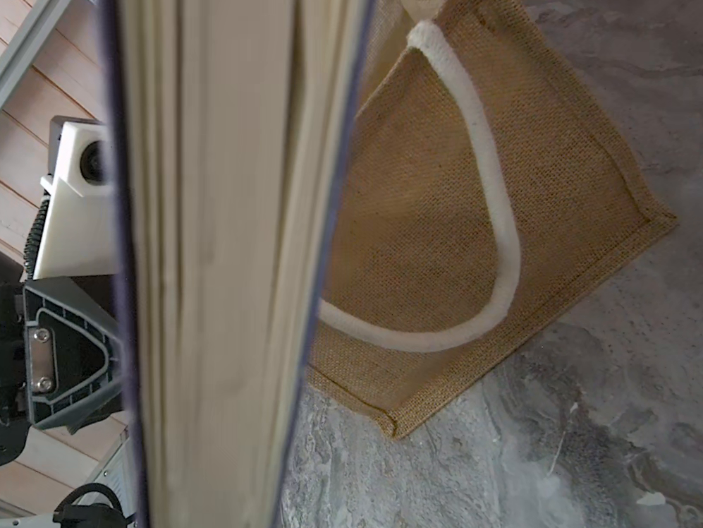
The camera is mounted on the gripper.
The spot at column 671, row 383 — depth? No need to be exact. 35 cm
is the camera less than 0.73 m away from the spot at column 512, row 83 Yep
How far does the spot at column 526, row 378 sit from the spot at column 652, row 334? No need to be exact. 8 cm
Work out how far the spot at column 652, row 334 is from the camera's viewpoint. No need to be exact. 38 cm
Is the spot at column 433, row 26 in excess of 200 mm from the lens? Yep
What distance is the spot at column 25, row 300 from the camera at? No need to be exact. 18 cm
